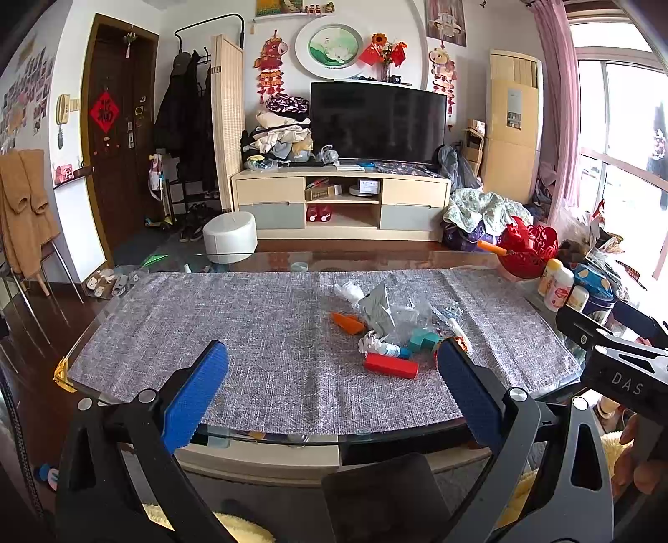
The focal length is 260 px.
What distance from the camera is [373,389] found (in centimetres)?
33.8

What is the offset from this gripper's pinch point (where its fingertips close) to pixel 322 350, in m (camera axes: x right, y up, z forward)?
(-0.020, -0.097, 0.270)

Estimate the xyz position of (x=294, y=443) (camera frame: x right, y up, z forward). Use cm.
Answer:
(-5.1, -21.9, 26.5)

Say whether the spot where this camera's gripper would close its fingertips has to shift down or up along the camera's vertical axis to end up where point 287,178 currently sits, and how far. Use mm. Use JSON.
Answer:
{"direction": "up", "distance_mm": 621}

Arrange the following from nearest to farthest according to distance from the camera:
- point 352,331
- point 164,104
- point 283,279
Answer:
point 352,331 < point 283,279 < point 164,104

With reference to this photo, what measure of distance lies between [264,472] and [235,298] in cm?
38.6

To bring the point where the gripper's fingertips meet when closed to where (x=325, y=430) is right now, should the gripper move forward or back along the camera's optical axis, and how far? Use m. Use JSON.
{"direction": "forward", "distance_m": 0.149}

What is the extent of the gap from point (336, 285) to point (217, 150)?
1.358m

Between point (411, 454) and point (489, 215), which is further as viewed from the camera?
point (489, 215)

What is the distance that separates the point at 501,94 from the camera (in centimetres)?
133.4

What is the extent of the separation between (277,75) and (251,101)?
0.307 m

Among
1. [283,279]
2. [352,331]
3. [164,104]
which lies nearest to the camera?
[352,331]

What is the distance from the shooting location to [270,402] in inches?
12.33

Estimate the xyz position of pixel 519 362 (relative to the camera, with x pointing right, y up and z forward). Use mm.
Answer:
(332, -169, 350)

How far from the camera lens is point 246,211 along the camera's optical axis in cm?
165.5

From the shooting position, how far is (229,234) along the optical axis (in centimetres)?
128.2

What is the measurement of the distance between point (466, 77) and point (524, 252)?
2.019 m

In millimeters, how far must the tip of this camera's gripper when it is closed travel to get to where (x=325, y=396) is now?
242

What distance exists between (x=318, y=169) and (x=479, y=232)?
1178 mm

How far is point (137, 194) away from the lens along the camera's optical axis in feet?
6.011

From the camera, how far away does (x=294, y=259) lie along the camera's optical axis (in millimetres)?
691

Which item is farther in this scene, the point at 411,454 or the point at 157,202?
the point at 157,202

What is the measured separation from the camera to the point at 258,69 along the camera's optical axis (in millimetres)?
1573

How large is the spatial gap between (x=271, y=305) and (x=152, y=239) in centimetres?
196.7

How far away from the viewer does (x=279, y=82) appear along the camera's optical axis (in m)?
1.655

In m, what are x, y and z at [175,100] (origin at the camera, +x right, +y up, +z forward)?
(-1.300, 1.378, 1.460)

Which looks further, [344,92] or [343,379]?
[344,92]
